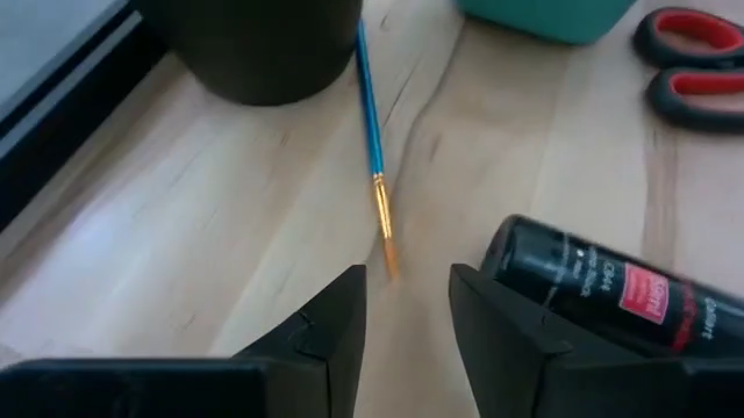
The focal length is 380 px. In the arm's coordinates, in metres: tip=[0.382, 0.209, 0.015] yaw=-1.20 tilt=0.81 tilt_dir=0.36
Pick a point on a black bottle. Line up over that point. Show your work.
Black bottle: pixel (659, 314)
Going straight down, the gripper lands at: (403, 299)
Error right in the image ≈ 0.068 m
Error up in the image ≈ -0.011 m
Image right, in the arm's axes = (cos(yaw), sin(yaw)) = (cos(-1.20), sin(-1.20)) = (0.362, -0.932)
Image up, in the arm's axes = (-sin(yaw), cos(yaw)) = (0.932, 0.362)
Move = error right × image right + error up × image up = 0.068 × (0.362, -0.932) + (-0.011) × (0.932, 0.362) = (0.014, -0.067) m
New position = tip + move = (0.382, 0.209) + (0.014, -0.067) = (0.396, 0.142) m
Distance to move = √(0.014² + (-0.067)²) = 0.068 m
Lined up before the move (within 0.02 m)? 0.068 ≥ 0.02, so no
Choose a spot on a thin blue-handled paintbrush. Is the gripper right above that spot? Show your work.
Thin blue-handled paintbrush: pixel (363, 59)
Going straight down, the gripper lands at: (403, 299)
Error right in the image ≈ -0.015 m
Error up in the image ≈ 0.112 m
Image right, in the arm's axes = (cos(yaw), sin(yaw)) = (cos(-1.20), sin(-1.20)) = (0.362, -0.932)
Image up, in the arm's axes = (-sin(yaw), cos(yaw)) = (0.932, 0.362)
Move = error right × image right + error up × image up = -0.015 × (0.362, -0.932) + 0.112 × (0.932, 0.362) = (0.099, 0.055) m
New position = tip + move = (0.382, 0.209) + (0.099, 0.055) = (0.481, 0.264) m
Distance to move = √(0.099² + 0.055²) = 0.113 m
Lined up (within 0.02 m)? 0.113 ≥ 0.02, so no
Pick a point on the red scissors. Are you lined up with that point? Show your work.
Red scissors: pixel (699, 71)
Going straight down, the gripper lands at: (403, 299)
Error right in the image ≈ 0.138 m
Error up in the image ≈ 0.102 m
Image right, in the arm's axes = (cos(yaw), sin(yaw)) = (cos(-1.20), sin(-1.20)) = (0.362, -0.932)
Image up, in the arm's axes = (-sin(yaw), cos(yaw)) = (0.932, 0.362)
Move = error right × image right + error up × image up = 0.138 × (0.362, -0.932) + 0.102 × (0.932, 0.362) = (0.145, -0.092) m
New position = tip + move = (0.382, 0.209) + (0.145, -0.092) = (0.527, 0.117) m
Distance to move = √(0.145² + (-0.092)²) = 0.172 m
Lined up (within 0.02 m)? 0.172 ≥ 0.02, so no
